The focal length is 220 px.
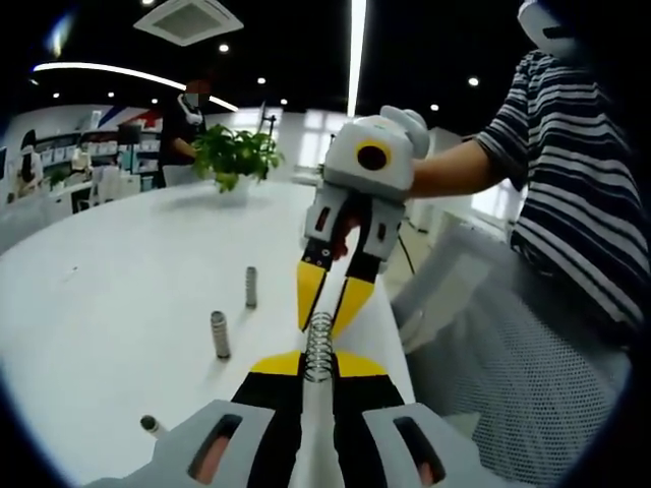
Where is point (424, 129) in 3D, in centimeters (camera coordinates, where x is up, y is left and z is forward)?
(10.6, -8.7, 15.0)

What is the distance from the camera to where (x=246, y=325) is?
23.7 cm

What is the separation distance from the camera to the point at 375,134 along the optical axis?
141 mm

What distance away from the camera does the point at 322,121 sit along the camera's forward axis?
405.5 centimetres

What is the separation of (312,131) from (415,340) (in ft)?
15.477

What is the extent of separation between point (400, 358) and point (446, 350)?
6.8 cm

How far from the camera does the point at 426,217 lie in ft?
12.677

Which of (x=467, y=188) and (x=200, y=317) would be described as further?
(x=467, y=188)

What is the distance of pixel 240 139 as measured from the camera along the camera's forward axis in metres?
0.704

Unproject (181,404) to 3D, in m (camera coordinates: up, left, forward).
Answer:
(-0.130, 0.122, 0.119)

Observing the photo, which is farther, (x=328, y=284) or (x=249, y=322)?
(x=328, y=284)

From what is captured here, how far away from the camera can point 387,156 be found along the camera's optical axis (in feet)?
0.491

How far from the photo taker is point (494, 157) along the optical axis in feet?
0.813

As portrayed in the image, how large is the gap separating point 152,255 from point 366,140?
0.426 meters

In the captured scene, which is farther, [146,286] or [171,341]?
[146,286]

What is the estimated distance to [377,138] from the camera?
14.2 cm

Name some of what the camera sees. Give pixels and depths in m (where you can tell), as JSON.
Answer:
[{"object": "spring", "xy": [320, 341], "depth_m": 0.122}, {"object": "bare pin", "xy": [251, 288], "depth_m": 0.257}, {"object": "short pin", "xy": [149, 423]}]

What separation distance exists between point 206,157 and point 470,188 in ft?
2.782
